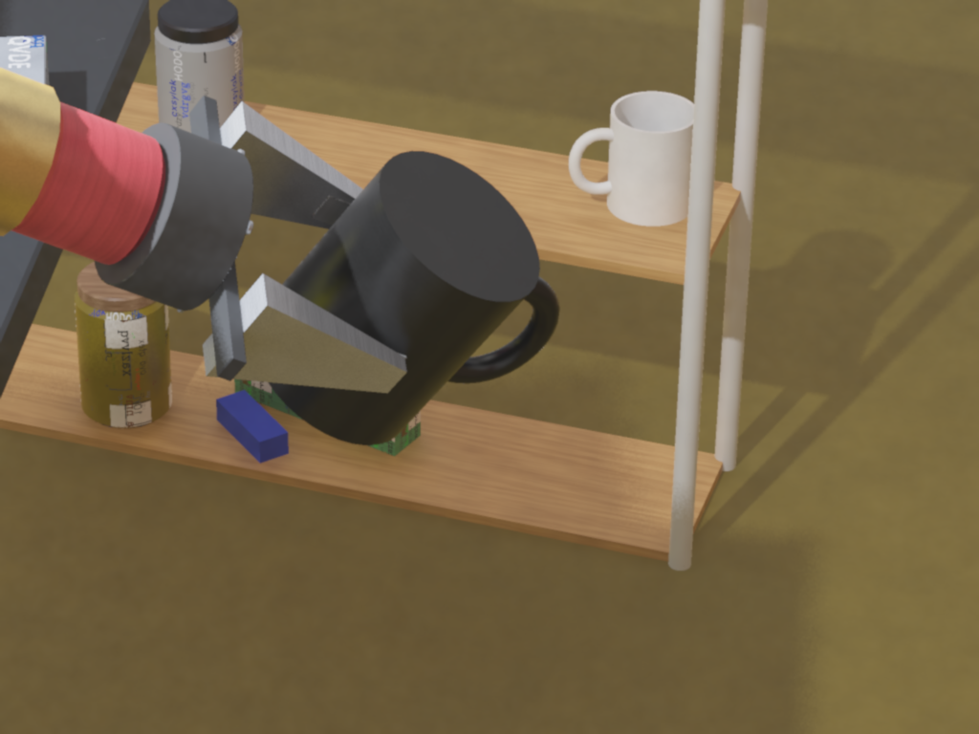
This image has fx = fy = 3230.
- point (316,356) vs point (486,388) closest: point (316,356)
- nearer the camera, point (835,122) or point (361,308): point (361,308)
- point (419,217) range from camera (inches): 43.6
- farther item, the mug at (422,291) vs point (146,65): point (146,65)
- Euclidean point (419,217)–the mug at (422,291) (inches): 1.1
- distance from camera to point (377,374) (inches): 43.6
